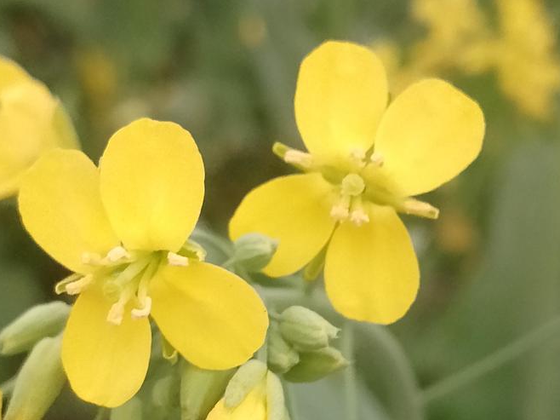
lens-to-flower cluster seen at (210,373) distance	88 millimetres
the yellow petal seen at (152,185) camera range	83 millimetres
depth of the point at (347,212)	87 millimetres
